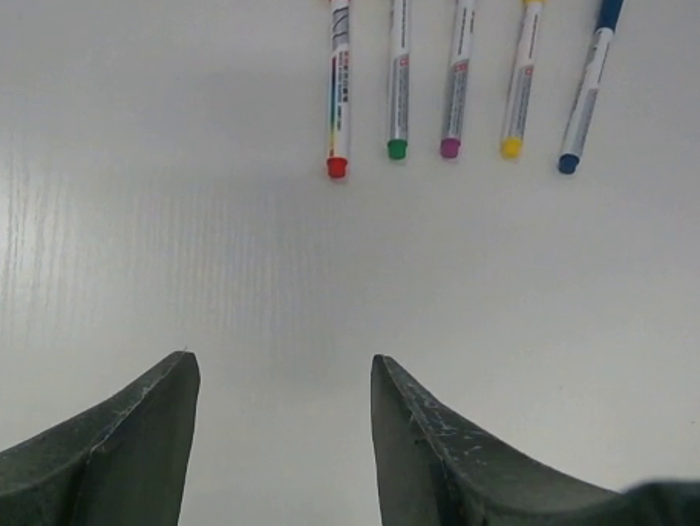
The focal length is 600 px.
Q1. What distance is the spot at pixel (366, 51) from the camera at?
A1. 32.9cm

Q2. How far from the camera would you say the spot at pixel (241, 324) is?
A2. 27.2cm

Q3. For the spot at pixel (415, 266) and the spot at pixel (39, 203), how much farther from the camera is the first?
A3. 4.9cm

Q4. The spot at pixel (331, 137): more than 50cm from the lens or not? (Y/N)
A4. N

